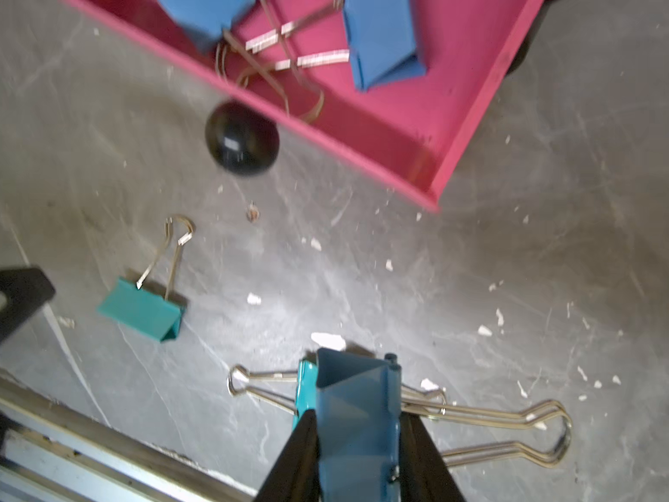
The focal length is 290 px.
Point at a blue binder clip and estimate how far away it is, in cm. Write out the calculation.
Position in the image: (359, 382)
Edge pixels: (318, 432), (399, 432)
Size in pixels = 399 − 318 = 81 px
True size ≈ 2.4 cm
Depth = focal length × true size ÷ size in pixels = 290 × 2.4 ÷ 81 = 8.6 cm
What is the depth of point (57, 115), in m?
0.216
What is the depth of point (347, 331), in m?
0.213
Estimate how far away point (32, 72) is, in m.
0.216
